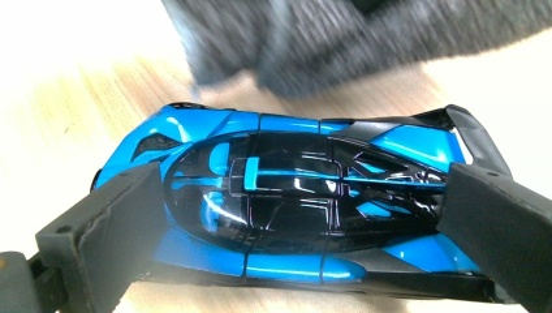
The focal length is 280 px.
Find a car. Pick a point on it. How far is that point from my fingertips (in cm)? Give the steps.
Where the fingertips would meet: pixel (297, 178), depth ~ 11.2 cm
Car: pixel (303, 197), depth ~ 9.0 cm
Forward = object depth - fingertip depth = 9.0 - 11.2 = -2.2 cm
Right of the fingertips ~ 0.0 cm
Down from the fingertips ~ 0.5 cm
Distance = sqrt(forward**2 + right**2 + down**2) = sqrt((-2.2)**2 + 0.0**2 + 0.5**2) = 2.3 cm
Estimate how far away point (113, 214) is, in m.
0.061
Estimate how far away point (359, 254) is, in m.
0.088
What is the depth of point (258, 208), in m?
0.091
